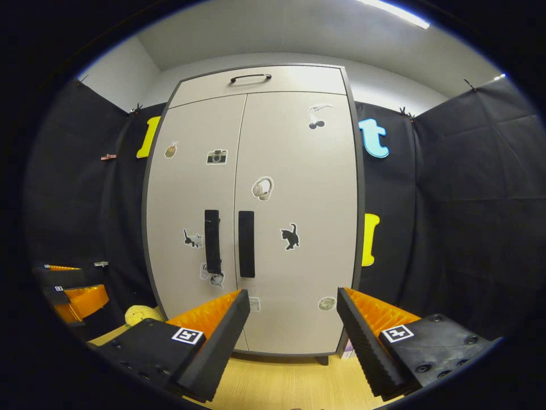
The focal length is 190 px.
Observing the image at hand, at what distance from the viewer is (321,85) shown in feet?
1.181

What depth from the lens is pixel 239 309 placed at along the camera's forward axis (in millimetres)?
121

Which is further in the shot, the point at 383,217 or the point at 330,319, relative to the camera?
the point at 383,217

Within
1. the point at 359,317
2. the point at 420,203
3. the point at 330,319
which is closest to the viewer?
the point at 359,317

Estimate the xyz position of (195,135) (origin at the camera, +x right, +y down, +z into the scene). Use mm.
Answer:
(-191, -188, 385)

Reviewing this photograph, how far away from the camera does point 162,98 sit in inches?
36.48

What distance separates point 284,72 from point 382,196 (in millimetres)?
814

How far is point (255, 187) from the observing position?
1.192 feet

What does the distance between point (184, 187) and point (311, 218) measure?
0.291 m

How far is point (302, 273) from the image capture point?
13.65 inches

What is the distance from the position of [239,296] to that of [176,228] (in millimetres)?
316

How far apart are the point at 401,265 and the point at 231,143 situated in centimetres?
110.0

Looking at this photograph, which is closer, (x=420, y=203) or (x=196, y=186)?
(x=196, y=186)

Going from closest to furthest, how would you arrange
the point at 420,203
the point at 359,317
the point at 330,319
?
the point at 359,317
the point at 330,319
the point at 420,203

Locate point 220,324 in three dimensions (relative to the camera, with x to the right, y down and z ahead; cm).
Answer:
(-3.6, 8.5, 9.0)

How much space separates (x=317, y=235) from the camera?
34.5cm

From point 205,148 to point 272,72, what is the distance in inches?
12.14

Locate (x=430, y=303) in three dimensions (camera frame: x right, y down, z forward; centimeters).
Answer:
(82.5, 59.9, 55.1)

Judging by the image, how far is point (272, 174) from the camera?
36.1cm

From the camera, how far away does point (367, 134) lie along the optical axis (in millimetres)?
849

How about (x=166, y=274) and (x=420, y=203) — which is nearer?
(x=166, y=274)

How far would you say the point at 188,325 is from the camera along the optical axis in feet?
0.266

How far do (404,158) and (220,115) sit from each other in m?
0.989
